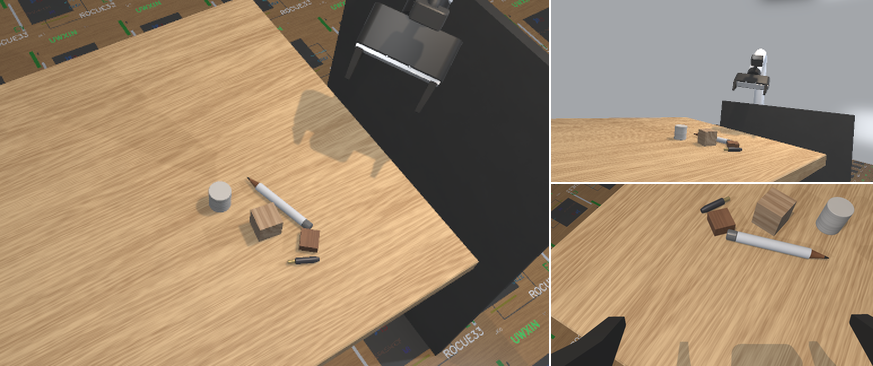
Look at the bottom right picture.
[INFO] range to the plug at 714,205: 33.6 centimetres
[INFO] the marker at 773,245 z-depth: 30.5 centimetres
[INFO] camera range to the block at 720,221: 31.6 centimetres
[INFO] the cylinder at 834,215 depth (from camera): 30.4 centimetres
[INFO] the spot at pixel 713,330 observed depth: 26.2 centimetres
